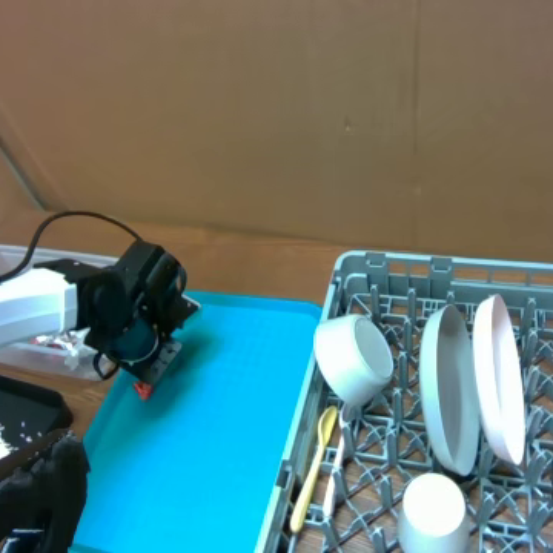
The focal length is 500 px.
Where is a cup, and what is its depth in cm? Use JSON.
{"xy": [355, 360], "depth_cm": 58.6}
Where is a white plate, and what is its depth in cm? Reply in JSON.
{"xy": [501, 437], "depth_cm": 48.4}
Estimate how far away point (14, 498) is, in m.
0.07
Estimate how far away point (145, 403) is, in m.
0.73
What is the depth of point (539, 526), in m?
0.53
